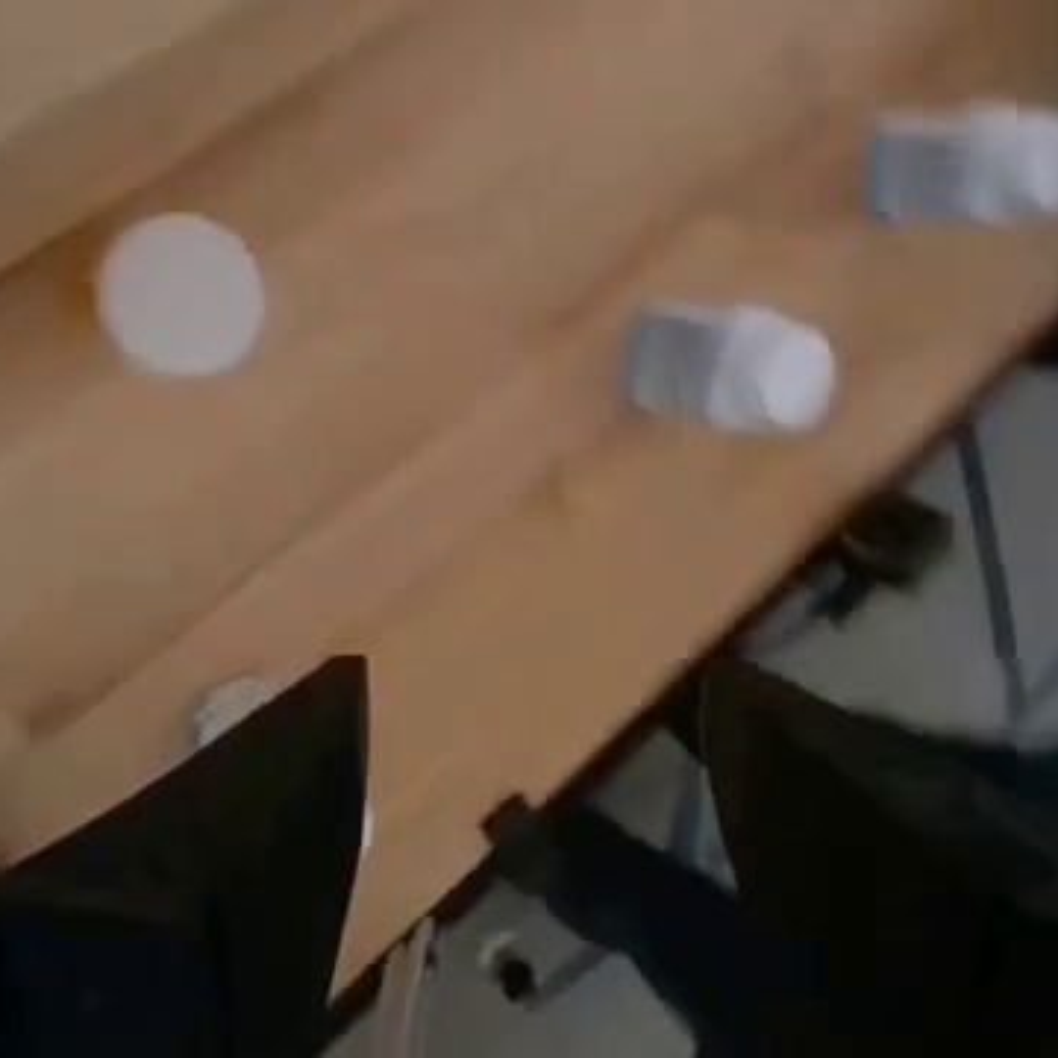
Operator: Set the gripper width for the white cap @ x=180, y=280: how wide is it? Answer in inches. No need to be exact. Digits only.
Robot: 2
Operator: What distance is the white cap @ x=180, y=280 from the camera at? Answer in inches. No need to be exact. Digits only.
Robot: 10
